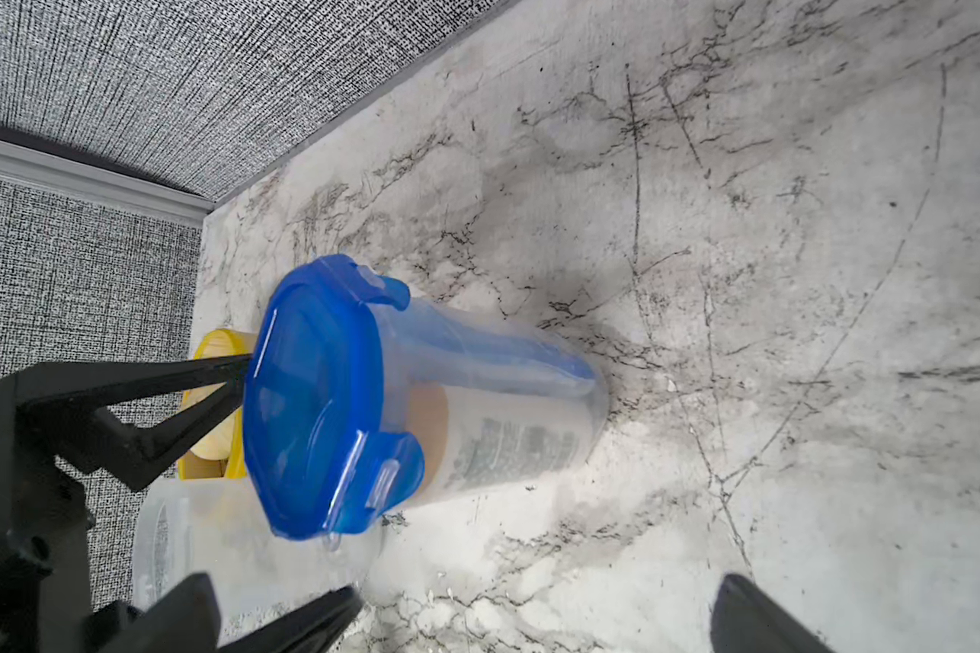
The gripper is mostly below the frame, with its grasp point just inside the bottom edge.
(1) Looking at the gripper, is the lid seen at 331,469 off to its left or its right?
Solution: left
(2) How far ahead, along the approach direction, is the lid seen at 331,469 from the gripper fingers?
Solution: roughly 5.3 centimeters
